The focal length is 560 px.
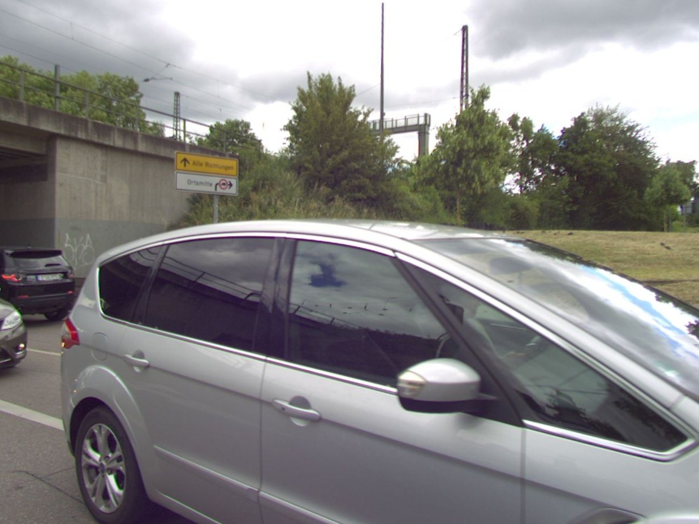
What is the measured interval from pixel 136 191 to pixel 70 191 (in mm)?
2759

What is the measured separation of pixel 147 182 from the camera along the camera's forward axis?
2114 centimetres

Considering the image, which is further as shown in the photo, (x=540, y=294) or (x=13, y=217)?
(x=13, y=217)

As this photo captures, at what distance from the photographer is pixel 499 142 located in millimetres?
18154

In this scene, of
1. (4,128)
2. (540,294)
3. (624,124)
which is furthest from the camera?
(624,124)

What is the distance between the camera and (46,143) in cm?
1793

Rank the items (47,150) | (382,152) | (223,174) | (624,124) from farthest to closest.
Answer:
(624,124), (382,152), (47,150), (223,174)

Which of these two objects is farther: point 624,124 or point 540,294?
point 624,124

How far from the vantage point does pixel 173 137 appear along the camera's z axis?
85.1 ft

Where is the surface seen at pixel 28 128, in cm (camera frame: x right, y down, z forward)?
(-975, -395, 1649)

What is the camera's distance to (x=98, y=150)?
19.2 meters

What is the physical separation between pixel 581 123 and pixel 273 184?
137ft

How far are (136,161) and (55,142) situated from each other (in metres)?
3.33

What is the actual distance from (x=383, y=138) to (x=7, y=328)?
76.9ft

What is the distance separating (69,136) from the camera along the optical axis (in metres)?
17.9

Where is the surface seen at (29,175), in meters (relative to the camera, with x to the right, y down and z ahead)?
(-10.90, -2.86, 18.49)

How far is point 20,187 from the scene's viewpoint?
18.5 m

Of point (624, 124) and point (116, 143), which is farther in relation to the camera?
point (624, 124)

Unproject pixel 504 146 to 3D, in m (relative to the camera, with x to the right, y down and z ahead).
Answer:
(4.99, -3.64, 18.47)

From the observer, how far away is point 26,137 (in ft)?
56.8

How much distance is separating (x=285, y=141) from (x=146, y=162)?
6.67 meters

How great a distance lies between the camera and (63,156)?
59.0ft

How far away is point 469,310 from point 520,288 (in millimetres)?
1231
